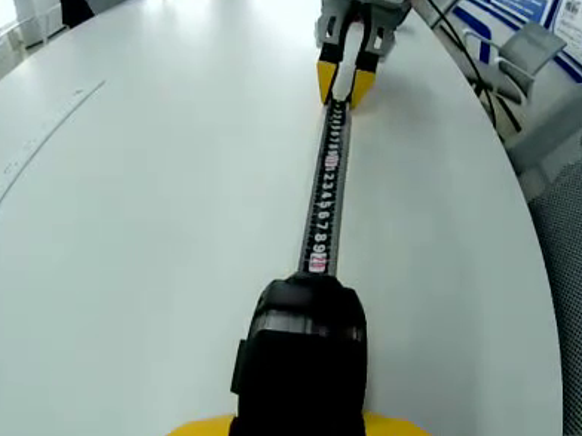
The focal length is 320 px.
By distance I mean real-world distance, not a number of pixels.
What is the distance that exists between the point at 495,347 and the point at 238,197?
0.751 feet

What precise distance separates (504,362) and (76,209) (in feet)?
1.232

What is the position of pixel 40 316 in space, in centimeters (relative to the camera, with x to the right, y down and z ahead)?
(-19.3, 6.4, 17.5)

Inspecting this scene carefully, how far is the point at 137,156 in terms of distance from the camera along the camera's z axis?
0.282 metres

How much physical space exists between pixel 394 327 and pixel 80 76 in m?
0.632

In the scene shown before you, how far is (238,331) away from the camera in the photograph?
0.593 ft

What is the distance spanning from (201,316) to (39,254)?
0.558ft

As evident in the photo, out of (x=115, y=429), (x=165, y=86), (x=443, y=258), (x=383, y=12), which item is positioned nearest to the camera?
(x=115, y=429)

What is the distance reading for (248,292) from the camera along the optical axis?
19.7 cm

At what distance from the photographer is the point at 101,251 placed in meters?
0.213

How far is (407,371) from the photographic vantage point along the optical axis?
0.169m

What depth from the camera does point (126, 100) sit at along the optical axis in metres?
0.361

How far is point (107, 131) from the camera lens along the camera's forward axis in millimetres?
315

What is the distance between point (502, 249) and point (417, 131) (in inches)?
6.47

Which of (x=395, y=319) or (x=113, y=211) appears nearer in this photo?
(x=395, y=319)

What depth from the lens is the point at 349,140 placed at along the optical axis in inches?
11.92

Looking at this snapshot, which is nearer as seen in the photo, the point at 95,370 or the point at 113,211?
the point at 95,370

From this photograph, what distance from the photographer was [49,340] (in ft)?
0.539

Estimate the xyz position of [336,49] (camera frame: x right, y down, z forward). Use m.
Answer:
(0.045, -0.184, 0.302)

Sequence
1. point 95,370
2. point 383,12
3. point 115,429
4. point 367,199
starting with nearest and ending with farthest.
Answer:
1. point 115,429
2. point 95,370
3. point 367,199
4. point 383,12

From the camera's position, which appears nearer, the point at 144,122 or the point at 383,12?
the point at 383,12

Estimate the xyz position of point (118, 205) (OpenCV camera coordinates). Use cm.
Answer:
(-14.8, -1.6, 24.2)

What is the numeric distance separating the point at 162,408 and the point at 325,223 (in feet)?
0.542
